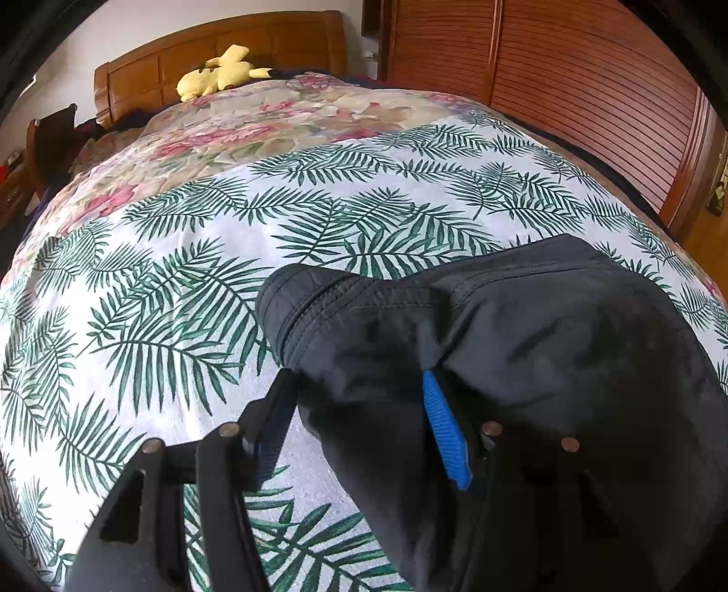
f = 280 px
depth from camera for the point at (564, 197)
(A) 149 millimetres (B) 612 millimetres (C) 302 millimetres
C
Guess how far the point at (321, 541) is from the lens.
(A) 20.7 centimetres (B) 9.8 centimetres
B
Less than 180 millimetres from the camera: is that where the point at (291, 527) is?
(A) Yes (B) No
A
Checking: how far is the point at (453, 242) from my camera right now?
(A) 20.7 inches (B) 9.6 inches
B
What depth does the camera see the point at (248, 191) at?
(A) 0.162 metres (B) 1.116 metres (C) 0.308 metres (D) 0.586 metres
C
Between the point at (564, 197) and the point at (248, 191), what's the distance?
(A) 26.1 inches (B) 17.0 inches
B
